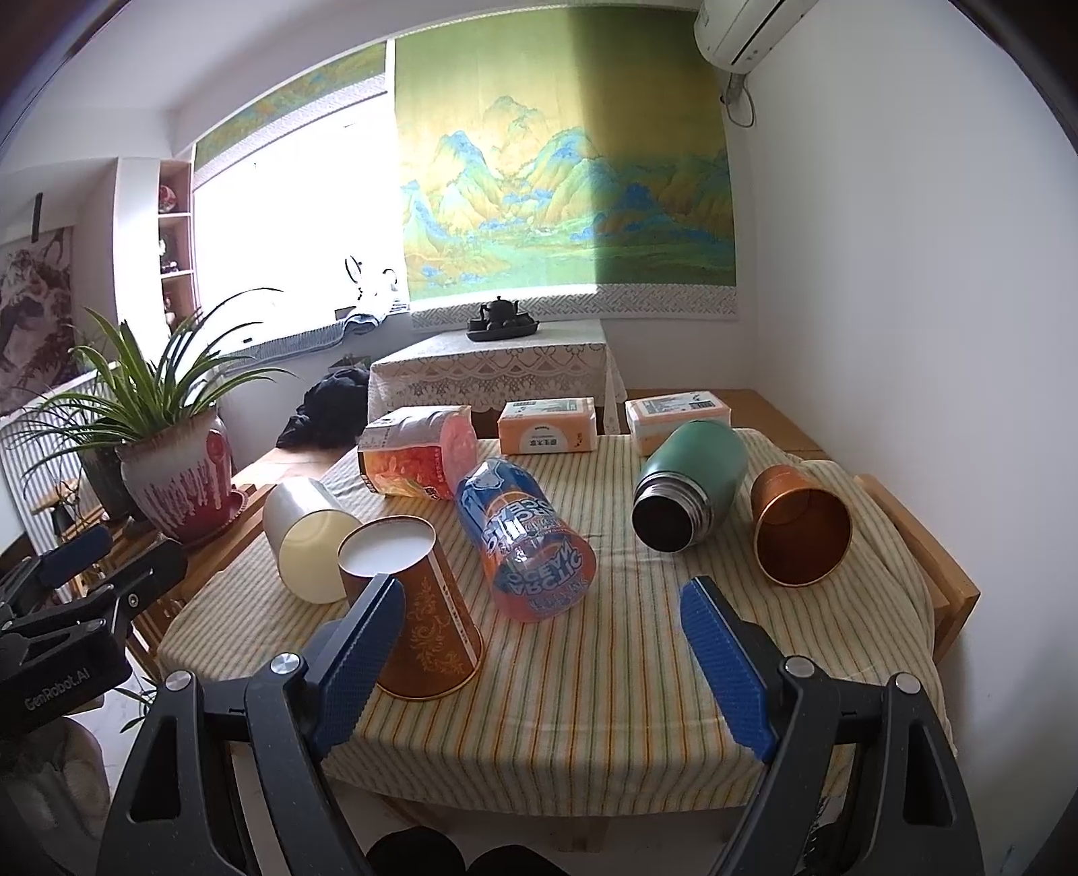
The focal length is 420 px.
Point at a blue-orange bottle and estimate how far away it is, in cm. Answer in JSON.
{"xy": [526, 540], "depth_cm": 22.8}
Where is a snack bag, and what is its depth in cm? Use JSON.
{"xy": [411, 459], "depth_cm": 36.3}
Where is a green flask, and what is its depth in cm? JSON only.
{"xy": [688, 486], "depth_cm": 27.0}
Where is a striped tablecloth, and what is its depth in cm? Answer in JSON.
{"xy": [607, 674], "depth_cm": 21.2}
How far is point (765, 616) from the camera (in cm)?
22.6
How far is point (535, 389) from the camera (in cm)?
115.8
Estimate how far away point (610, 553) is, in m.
0.314
